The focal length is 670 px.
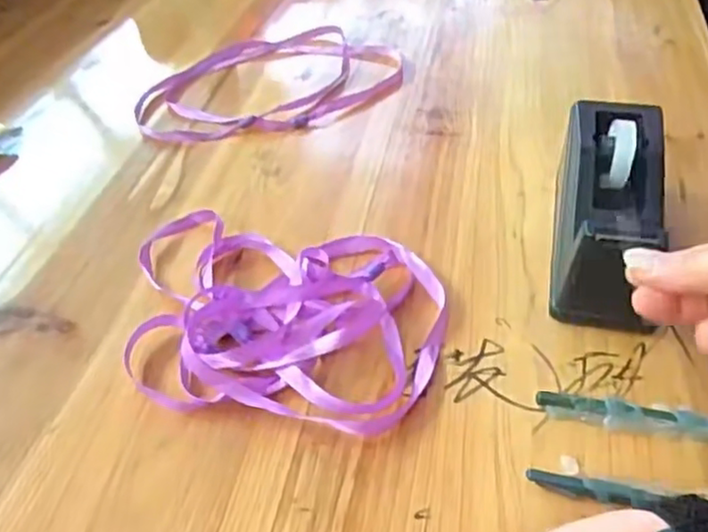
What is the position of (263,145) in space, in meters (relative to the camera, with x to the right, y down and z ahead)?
(-0.077, -0.102, 0.568)

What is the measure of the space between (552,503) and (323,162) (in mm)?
322

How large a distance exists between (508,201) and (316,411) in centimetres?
22.2

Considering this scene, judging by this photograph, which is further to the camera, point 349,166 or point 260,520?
point 349,166

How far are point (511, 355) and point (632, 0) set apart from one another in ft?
1.753

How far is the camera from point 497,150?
53.7cm

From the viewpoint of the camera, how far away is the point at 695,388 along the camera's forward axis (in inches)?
14.08

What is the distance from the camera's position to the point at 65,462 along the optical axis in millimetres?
353

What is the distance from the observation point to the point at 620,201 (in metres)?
0.390

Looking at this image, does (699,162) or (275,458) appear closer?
(275,458)

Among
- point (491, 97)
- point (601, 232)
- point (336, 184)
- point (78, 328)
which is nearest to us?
point (601, 232)

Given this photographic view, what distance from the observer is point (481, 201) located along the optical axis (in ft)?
1.607

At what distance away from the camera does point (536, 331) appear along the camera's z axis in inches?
15.57

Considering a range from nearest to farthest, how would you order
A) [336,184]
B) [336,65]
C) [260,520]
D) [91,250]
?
[260,520], [91,250], [336,184], [336,65]

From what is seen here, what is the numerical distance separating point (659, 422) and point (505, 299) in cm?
11.4

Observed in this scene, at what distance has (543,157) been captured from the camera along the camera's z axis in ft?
1.719

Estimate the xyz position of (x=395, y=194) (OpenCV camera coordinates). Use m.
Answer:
(0.031, -0.054, 0.503)

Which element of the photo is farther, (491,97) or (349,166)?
(491,97)

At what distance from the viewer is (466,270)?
0.435m

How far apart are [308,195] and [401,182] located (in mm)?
72

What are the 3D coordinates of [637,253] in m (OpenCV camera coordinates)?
(0.142, -0.006, 0.334)

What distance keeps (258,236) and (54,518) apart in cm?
21.3
